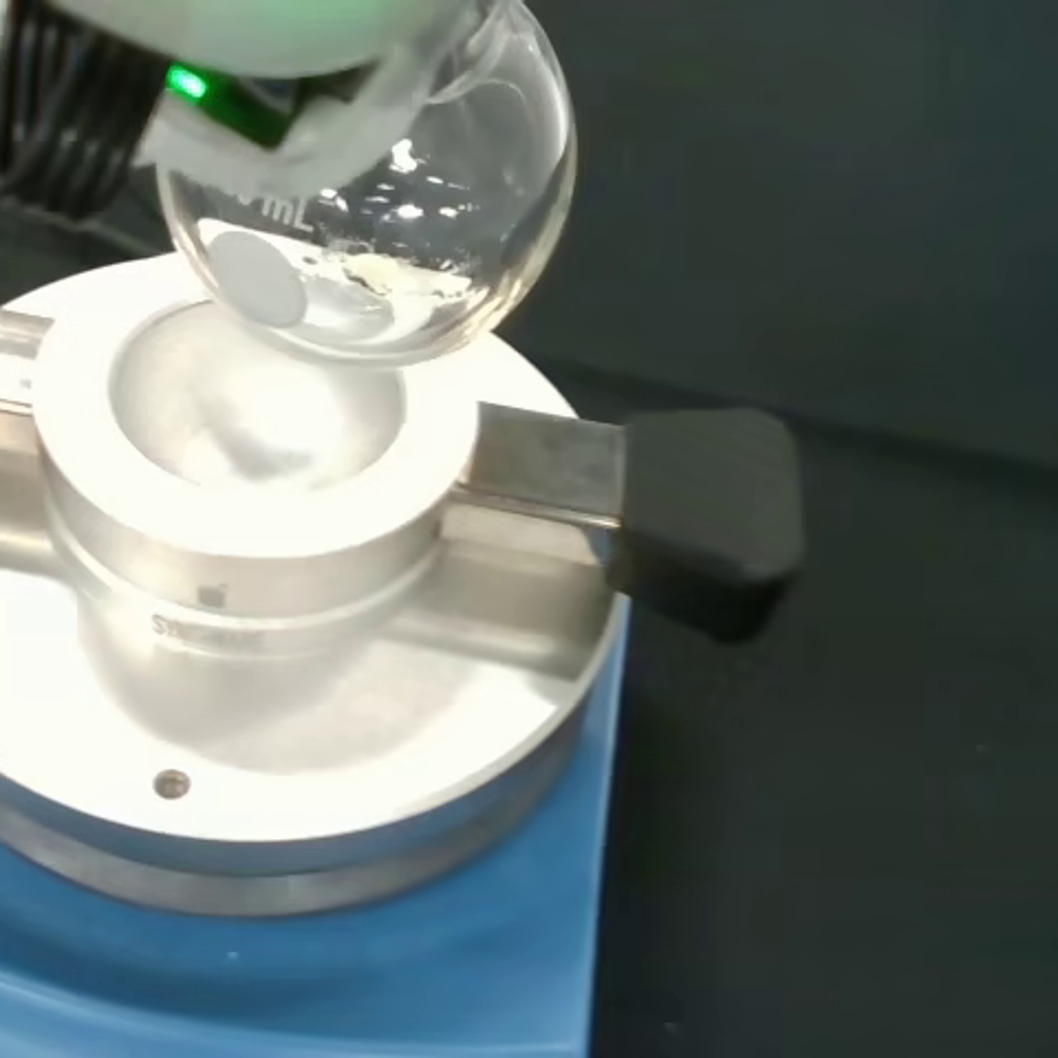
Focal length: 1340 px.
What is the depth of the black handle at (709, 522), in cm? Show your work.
True size ≈ 3.0 cm
Endpoints: (623, 513), (803, 532)
Size in the image = √((803 - 623)² + (532 - 513)²) = 181 px
Distance from the camera = focal length · true size / size in the image = 1340 · 3.0 / 181 = 22.2 cm
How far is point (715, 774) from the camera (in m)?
0.333
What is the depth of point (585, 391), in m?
0.416
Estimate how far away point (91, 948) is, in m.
0.227
